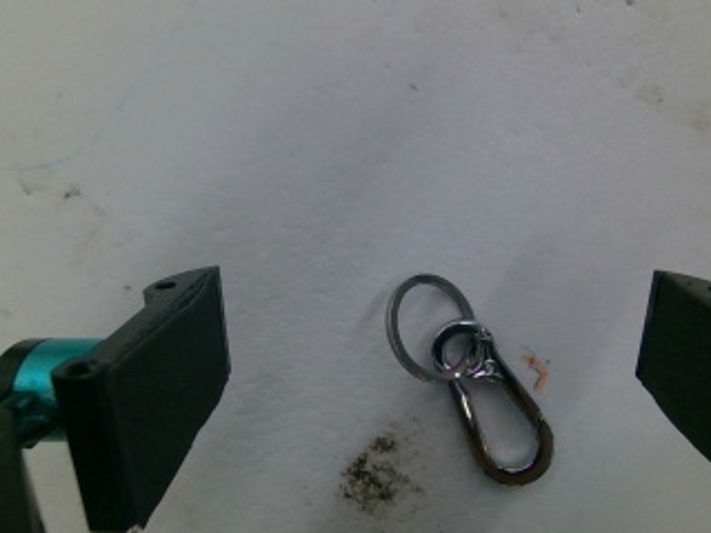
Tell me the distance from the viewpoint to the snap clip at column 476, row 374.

14.0 centimeters

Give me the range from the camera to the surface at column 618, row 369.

13.8 centimeters

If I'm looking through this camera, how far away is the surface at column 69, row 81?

16.0 centimeters

